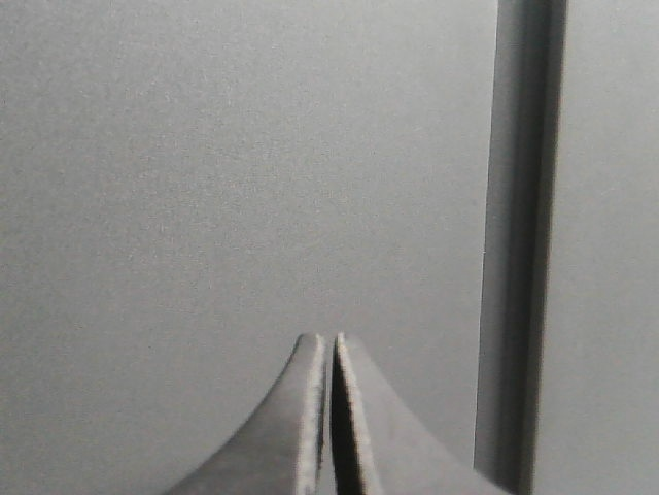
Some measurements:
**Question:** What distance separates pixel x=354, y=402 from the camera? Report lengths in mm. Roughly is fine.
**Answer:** 86

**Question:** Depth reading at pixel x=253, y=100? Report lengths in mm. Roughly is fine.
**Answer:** 419

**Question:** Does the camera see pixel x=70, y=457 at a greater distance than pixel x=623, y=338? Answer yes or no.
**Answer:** No

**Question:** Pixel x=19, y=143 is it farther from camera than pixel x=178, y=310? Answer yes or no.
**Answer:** No

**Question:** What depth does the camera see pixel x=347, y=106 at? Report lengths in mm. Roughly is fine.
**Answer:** 469

